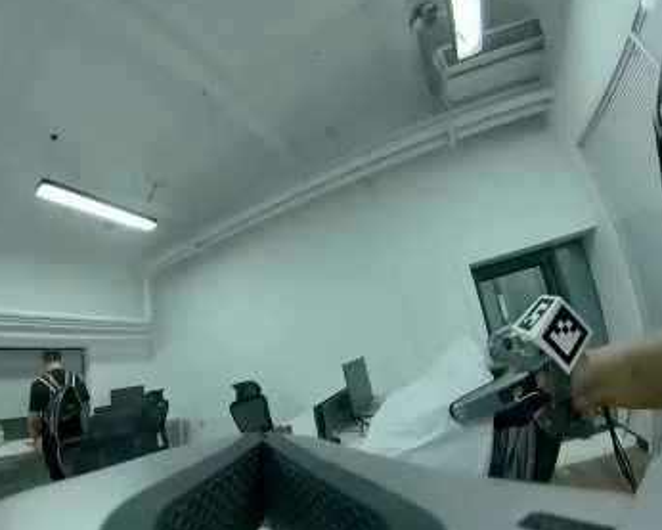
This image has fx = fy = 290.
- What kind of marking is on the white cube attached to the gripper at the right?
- Black-and-white square marker patterns
- Looking at this photo, would you say the spot at column 240, row 268 is nearer to the camera than the spot at column 73, row 163? Reply YES or NO.
- NO
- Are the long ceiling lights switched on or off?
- The ceiling lights are switched on.
- Give the depth of the spot at column 427, row 408 relative to the camera. Give it in cm. Tell me briefly.
- Somewhere near 34 cm.
- Measure how far the spot at column 427, row 408 and the spot at column 240, row 268 are from each other. Give it in cm. Tell me briefly.
- The distance is about 330 cm.
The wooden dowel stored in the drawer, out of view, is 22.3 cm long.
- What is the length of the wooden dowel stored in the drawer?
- 22.3 cm
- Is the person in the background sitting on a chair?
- No, the person is standing.
- which of the spot at column 69, row 56 and the spot at column 219, row 282 does the camera see from farther away
Tell me briefly.
- the spot at column 219, row 282
